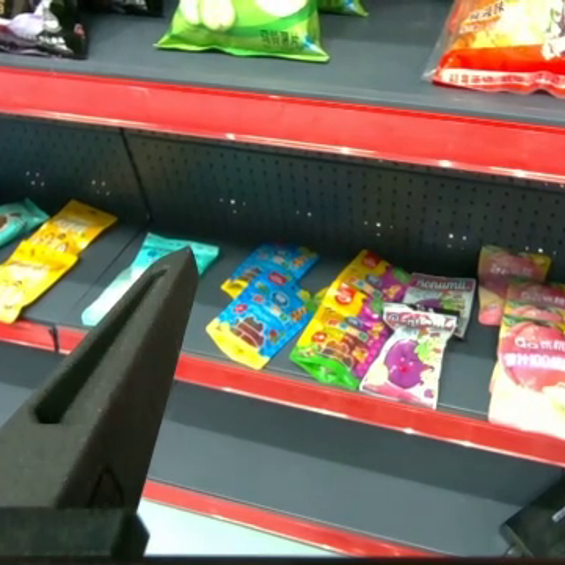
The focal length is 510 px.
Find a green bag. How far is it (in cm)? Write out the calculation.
Location: (244, 29)
Edge pixels: (168, 30), (317, 30)
Span in pixels = 317 − 168 = 149 px
Real span ≈ 14.1 cm
Distance from the camera = focal length × real span / span in pixels = 510 × 14.1 / 149 = 48.3 cm
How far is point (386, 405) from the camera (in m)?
0.667
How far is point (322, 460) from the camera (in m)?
0.993
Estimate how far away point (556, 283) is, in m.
0.827
